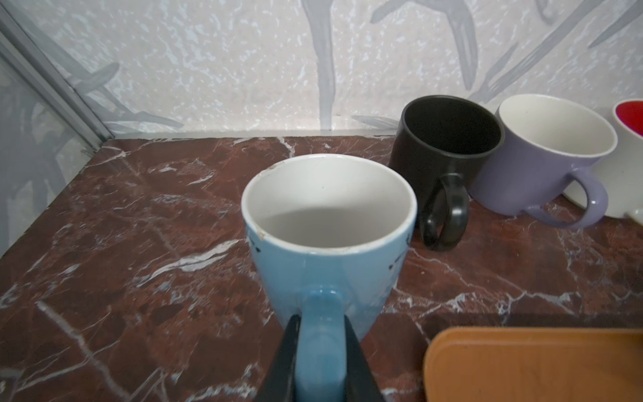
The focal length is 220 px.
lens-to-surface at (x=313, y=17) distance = 27cm
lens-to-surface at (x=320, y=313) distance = 8cm
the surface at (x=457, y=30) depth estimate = 28cm
